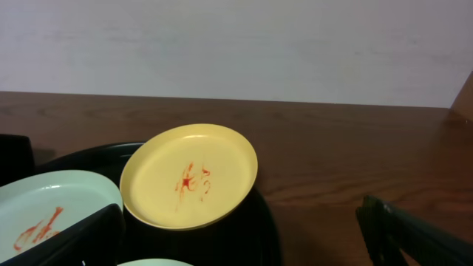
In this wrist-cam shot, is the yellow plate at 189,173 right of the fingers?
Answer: No
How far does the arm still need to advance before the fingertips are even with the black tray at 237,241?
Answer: 4.6 in
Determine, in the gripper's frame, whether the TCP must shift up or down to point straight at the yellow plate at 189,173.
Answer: Down
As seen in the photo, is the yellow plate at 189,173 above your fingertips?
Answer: Yes
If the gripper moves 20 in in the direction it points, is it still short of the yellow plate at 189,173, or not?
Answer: No
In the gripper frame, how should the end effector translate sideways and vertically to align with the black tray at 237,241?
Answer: Right by 0.1 in; down by 5.8 in
